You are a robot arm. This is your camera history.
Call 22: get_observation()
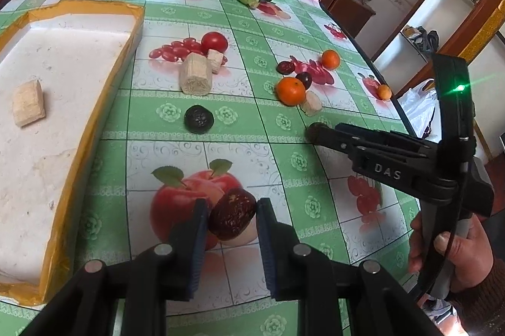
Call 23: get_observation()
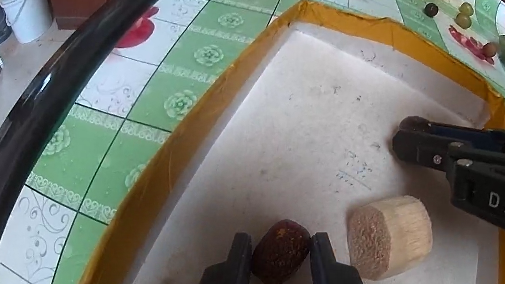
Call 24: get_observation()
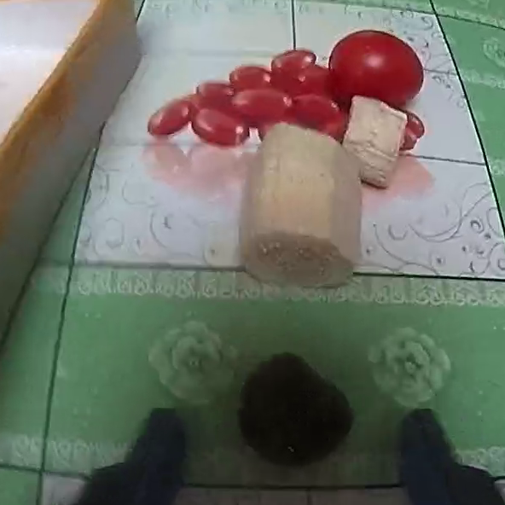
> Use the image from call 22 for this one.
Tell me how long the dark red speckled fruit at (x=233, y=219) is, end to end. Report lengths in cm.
2.9 cm.
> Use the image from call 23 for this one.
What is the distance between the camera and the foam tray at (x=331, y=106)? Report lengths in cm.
18.1 cm.
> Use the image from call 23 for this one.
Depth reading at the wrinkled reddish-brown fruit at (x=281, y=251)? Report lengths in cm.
11.7 cm.
